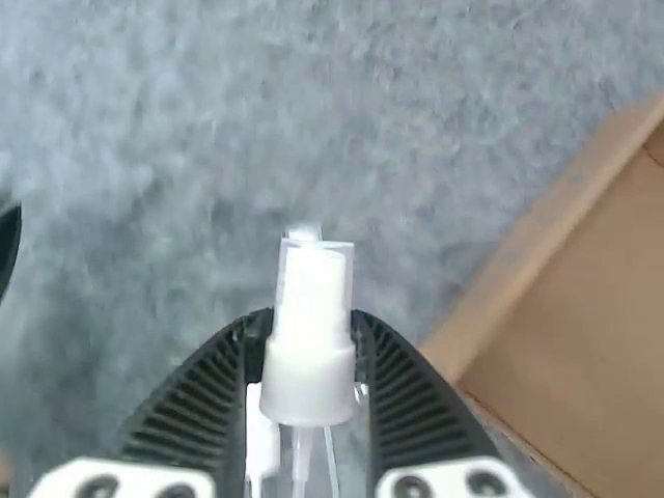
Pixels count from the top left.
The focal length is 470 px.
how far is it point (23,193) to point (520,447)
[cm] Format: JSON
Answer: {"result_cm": 29.3}
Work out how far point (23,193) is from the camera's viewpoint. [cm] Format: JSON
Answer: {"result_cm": 24.8}
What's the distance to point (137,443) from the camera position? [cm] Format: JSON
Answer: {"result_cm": 8.2}
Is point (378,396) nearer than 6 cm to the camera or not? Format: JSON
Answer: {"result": false}
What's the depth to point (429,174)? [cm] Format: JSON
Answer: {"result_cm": 25.1}
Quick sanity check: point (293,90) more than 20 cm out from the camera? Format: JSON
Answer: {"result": true}
